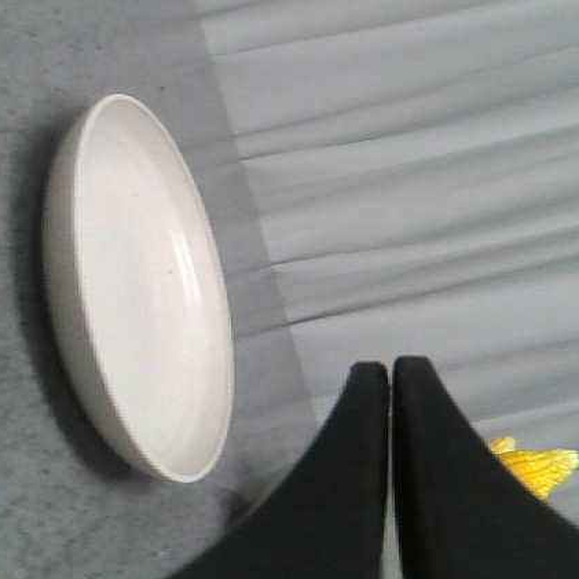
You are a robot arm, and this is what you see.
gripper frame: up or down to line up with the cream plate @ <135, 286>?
down
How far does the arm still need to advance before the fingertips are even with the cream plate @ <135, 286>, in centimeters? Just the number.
23.6
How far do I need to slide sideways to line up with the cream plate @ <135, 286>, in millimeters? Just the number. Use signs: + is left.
+133
